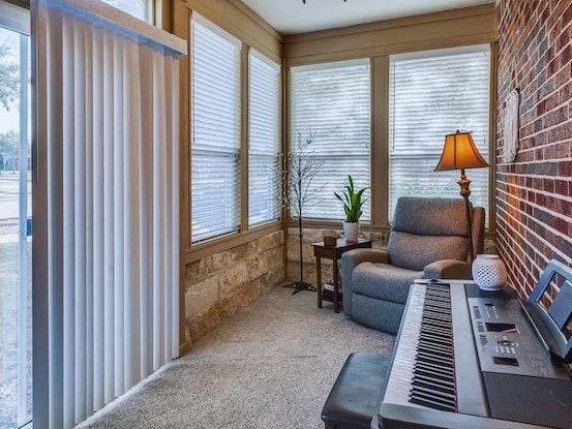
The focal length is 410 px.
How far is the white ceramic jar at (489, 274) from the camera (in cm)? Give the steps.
Edge pixels: (489, 253), (489, 291)
Real size ~ 16.8 cm
Size in pixels = 291 - 253 = 38 px
Distance from the camera = focal length * real size / size in pixels = 410 * 16.8 / 38 = 181.3 cm
